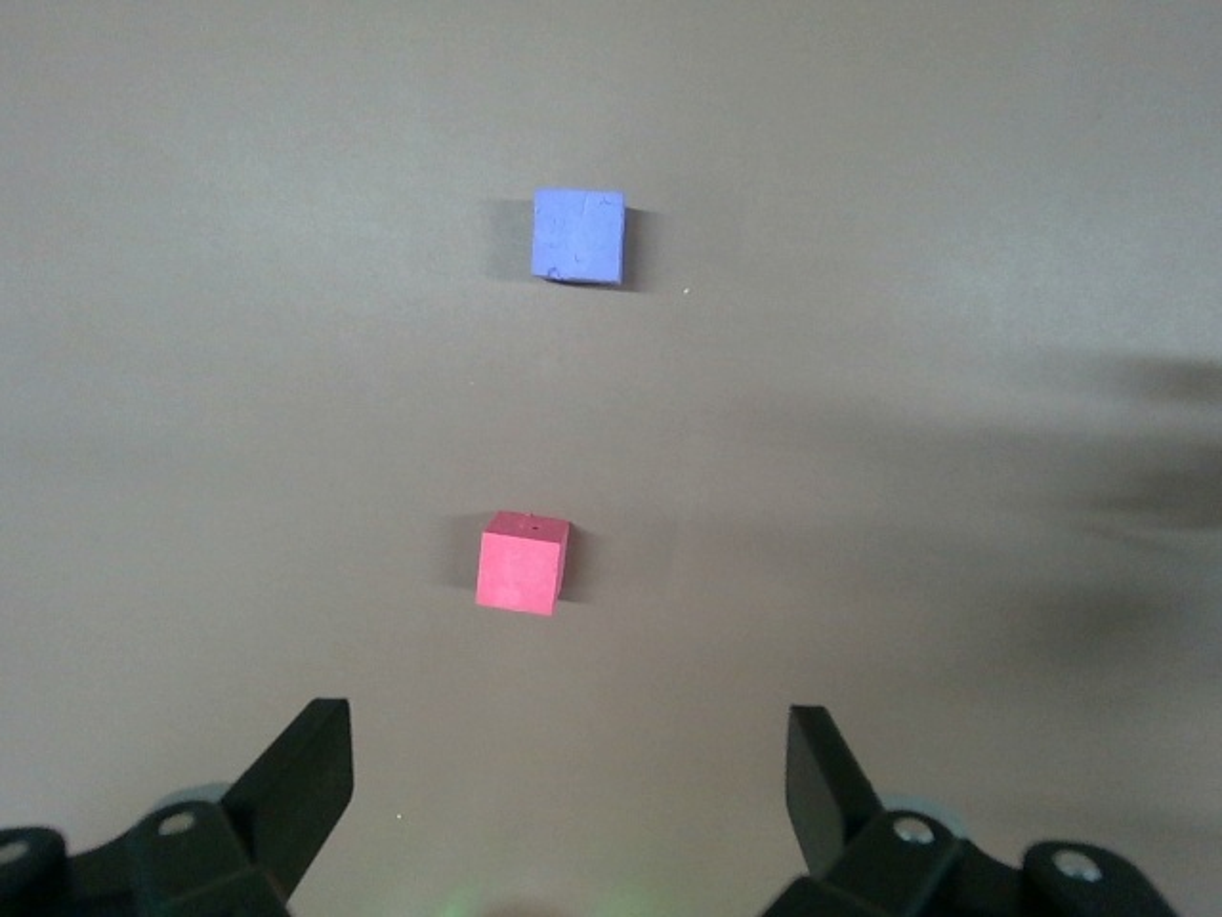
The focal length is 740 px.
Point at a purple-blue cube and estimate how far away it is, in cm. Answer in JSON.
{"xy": [579, 237], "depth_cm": 50.9}
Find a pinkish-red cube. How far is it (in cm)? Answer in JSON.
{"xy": [522, 564], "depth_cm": 55.8}
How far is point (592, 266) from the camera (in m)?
0.512
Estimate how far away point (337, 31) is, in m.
0.540
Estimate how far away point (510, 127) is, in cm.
54.9
